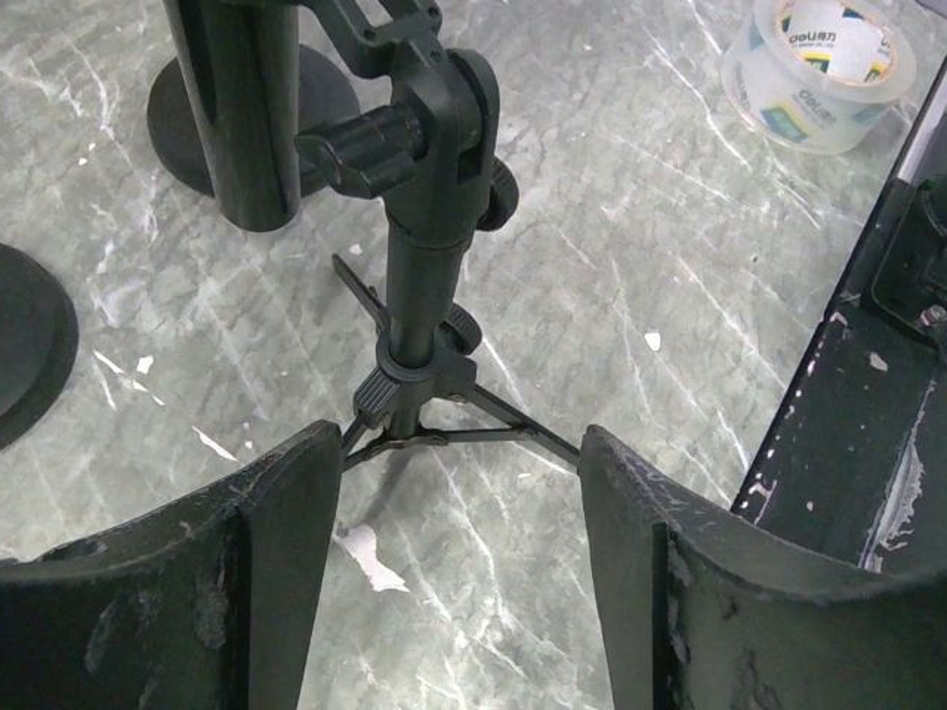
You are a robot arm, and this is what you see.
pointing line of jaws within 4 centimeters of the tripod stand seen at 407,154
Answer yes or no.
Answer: no
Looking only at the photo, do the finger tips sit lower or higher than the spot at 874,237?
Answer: The finger tips are lower in the photo.
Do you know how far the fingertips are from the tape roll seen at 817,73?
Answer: Something like 36.1 centimeters.
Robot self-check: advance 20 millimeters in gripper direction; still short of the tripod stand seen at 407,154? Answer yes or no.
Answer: yes
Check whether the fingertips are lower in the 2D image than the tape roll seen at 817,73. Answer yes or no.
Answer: Yes.
